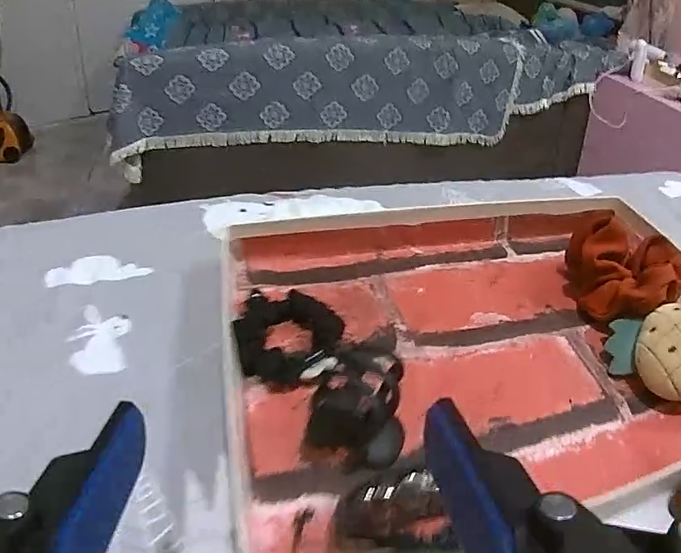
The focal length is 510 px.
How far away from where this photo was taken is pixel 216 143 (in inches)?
54.01

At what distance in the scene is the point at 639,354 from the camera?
25.4 centimetres

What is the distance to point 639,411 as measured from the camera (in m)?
0.245

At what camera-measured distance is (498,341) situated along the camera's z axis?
294 mm

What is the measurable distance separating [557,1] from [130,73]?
271.5cm

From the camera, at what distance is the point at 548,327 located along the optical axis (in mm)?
304

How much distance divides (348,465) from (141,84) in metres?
1.282

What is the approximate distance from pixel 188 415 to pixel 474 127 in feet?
5.109

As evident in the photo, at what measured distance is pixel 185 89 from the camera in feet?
4.157

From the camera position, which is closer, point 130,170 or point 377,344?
point 377,344

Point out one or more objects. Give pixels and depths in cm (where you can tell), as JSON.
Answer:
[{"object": "shallow tray", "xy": [234, 390], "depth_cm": 21.8}, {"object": "black scrunchie", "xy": [285, 337], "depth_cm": 29.1}, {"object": "pineapple clip", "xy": [671, 358], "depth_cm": 23.6}, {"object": "black cord bracelet", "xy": [355, 415]}]

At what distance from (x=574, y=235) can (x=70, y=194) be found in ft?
7.456

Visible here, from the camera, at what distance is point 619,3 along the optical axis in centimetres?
228.3

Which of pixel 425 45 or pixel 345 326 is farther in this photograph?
pixel 425 45

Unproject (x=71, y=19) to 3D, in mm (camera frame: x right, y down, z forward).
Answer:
(-1679, -1669, 2599)

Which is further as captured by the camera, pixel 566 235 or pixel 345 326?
pixel 566 235

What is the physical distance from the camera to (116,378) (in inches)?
10.20

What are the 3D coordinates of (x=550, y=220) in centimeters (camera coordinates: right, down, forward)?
(17.4, -4.5, 38.9)
